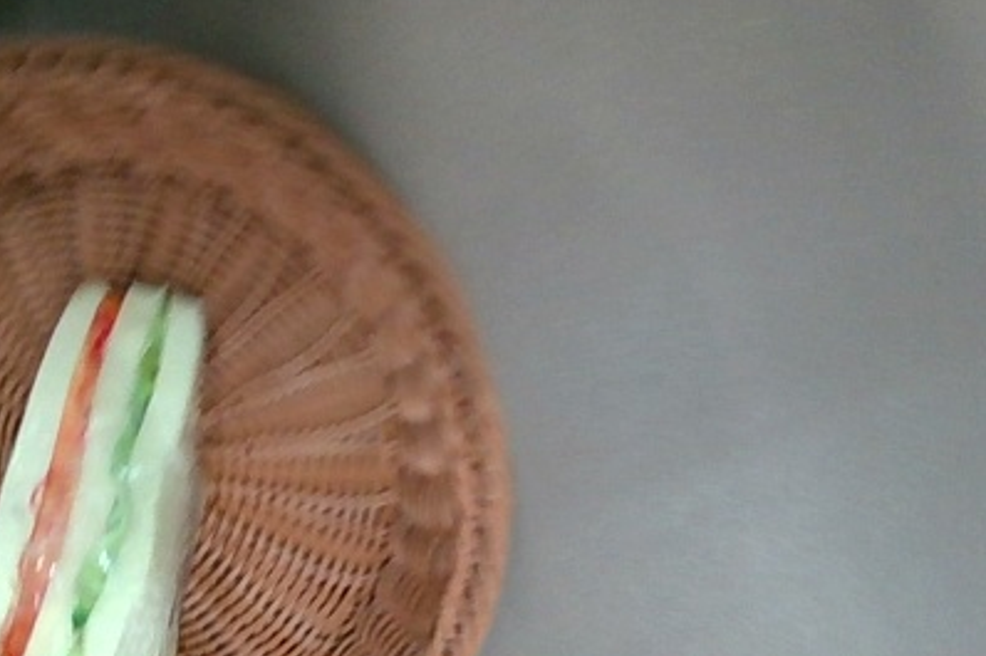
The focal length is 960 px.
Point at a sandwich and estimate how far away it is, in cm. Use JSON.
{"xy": [78, 516], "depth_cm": 29.1}
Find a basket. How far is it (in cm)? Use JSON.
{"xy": [330, 526], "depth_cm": 36.0}
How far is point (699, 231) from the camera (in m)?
0.340
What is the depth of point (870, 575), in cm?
35.7
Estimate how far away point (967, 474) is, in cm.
34.7
